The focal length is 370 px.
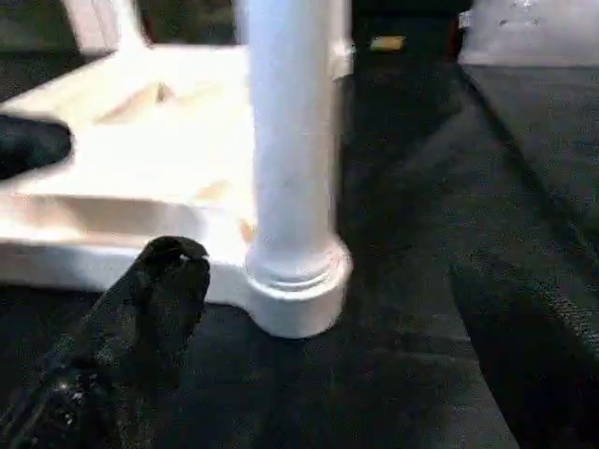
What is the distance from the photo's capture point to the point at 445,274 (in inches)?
9.99

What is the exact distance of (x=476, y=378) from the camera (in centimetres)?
19.1

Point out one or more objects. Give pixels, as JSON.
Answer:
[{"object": "leg", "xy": [289, 139]}]

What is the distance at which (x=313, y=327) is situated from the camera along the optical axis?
205 mm

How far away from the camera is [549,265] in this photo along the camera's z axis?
0.26 m
